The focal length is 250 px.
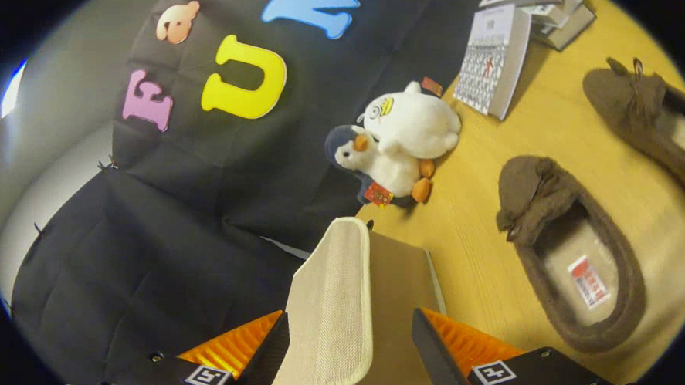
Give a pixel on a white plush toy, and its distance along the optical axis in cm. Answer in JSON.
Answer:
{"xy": [412, 120], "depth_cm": 43.3}

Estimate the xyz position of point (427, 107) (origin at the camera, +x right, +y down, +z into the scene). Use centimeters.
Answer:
(15.4, -18.3, 42.8)

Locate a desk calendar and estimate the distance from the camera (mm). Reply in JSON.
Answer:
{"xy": [494, 59], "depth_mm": 299}

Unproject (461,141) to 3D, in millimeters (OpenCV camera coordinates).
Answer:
(219, -113, 429)

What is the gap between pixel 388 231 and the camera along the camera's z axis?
586 millimetres

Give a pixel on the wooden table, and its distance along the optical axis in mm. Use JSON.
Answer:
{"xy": [466, 251], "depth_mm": 314}

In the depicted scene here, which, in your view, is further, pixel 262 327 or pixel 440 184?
pixel 440 184

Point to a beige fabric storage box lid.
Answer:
[331,305]

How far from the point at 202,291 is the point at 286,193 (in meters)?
0.545

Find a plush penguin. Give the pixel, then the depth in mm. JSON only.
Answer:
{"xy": [370, 163], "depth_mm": 484}

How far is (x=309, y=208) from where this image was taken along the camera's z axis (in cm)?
100.0

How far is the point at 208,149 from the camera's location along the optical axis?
2.964ft

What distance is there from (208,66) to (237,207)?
682 mm

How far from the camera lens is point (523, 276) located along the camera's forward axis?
0.208 m

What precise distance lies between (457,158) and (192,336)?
969 millimetres

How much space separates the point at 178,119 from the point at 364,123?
81.1 centimetres

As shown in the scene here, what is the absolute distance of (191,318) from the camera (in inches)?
26.14

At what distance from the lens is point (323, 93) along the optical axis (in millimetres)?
751

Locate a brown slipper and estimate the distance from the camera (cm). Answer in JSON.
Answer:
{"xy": [567, 251], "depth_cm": 16.2}

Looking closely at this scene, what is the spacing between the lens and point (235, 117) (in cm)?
82.5

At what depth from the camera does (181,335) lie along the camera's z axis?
1.946 feet

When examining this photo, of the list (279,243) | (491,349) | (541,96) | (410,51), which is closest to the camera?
(491,349)

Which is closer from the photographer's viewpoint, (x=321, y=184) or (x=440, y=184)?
(x=440, y=184)
